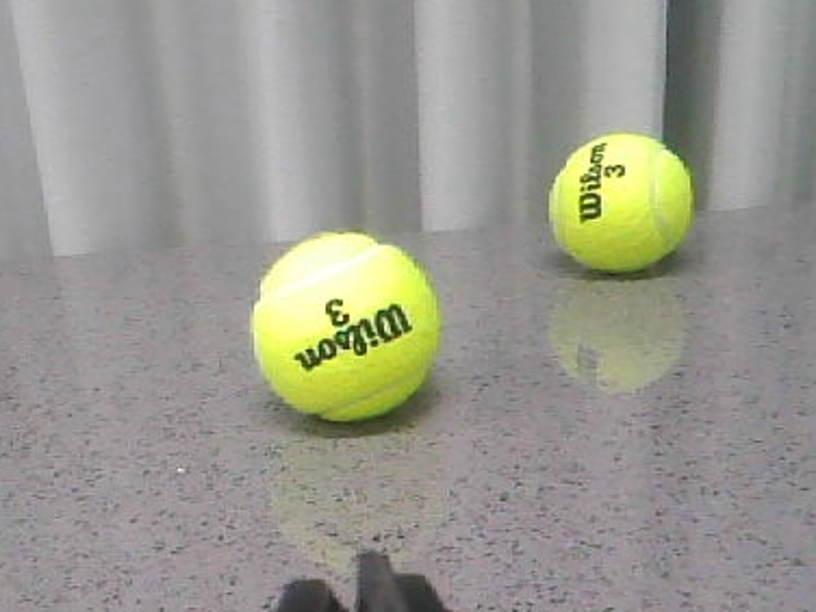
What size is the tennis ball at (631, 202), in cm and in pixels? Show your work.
Actual size: about 6.5 cm
Edge pixels: (550, 202), (691, 202)
Size in the image = 691 - 550 = 141 px
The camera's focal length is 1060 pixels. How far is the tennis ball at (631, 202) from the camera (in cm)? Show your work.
Distance = focal length * actual size / size in the image = 1060 * 6.5 / 141 = 48.9 cm
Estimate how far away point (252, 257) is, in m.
0.62
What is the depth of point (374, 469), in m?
0.35
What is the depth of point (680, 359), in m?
0.42
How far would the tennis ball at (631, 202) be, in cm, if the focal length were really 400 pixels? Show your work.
Distance = focal length * actual size / size in the image = 400 * 6.5 / 141 = 18.4 cm
